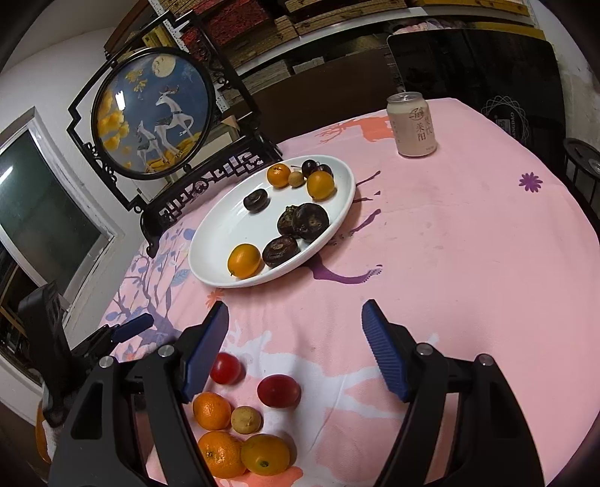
[request] What's farther from the viewpoint: the point at column 148, row 222 or the point at column 140, row 117?
[reply] The point at column 148, row 222.
[request] Estimate depth: the point at column 285, row 87. [centimeters]
[reply] 92.2 cm.
[request] Could you tell me how far apart the point at column 249, row 380 and the point at column 291, row 209 really are? [centimeters]
[reply] 18.6 cm.
[request] the depth at the point at column 291, row 209? [centimeters]
[reply] 26.2 cm.
[request] Check if the point at column 165, row 317 is closer to camera than the point at column 249, row 380.
[reply] No.
[request] If you stretched a string from the point at column 140, row 117 straight to the point at column 224, row 160, how long would it be? [centimeters]
[reply] 22.5 cm.
[request] Checking: how far is the point at column 224, row 160 from my camera right now? [centimeters]
[reply] 46.2 cm.
[request] How far apart are the point at column 165, row 317 and the point at column 285, row 87 in real space, point to point? [centimeters]
[reply] 107.8 cm.
